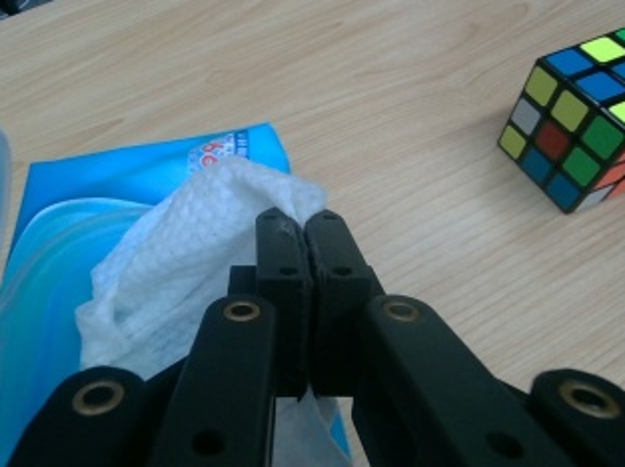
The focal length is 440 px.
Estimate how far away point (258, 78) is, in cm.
30.2
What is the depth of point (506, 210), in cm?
22.1
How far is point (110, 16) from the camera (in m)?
0.372
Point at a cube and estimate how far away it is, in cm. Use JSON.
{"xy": [602, 112], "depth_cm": 17.9}
